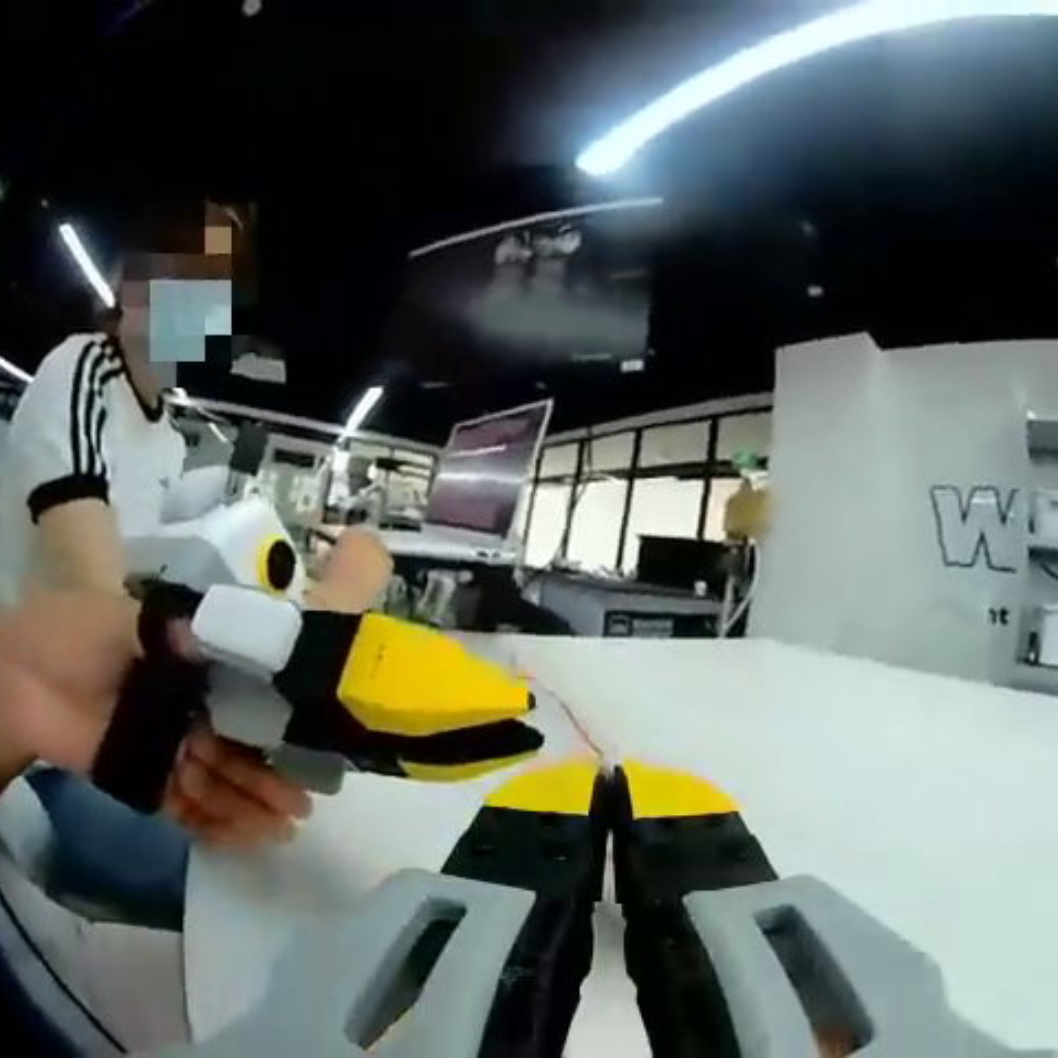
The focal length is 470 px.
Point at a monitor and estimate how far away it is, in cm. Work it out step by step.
Location: (490, 452)
Edges: (462, 530), (506, 410)
Size in pixels = sqrt((506 - 462)^2 + (530 - 410)^2) = 128 px
Real size ≈ 22.7 cm
Distance from the camera = focal length * real size / size in pixels = 470 * 22.7 / 128 = 83.4 cm
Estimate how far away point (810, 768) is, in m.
0.335
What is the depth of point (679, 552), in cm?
397.8
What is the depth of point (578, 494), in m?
5.439
